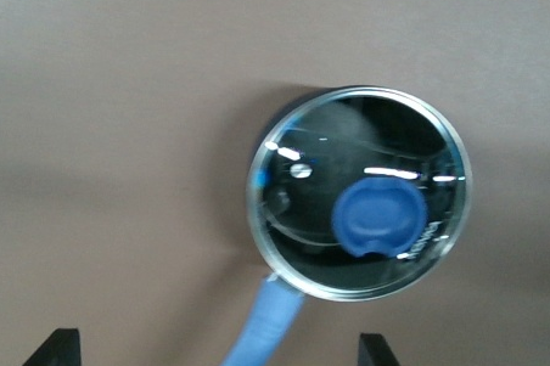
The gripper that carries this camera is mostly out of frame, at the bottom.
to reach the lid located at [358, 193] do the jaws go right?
Yes.
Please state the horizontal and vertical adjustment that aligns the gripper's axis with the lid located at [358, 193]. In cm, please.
8.2 right and 4.1 up
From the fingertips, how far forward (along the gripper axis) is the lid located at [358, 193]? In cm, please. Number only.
15.2
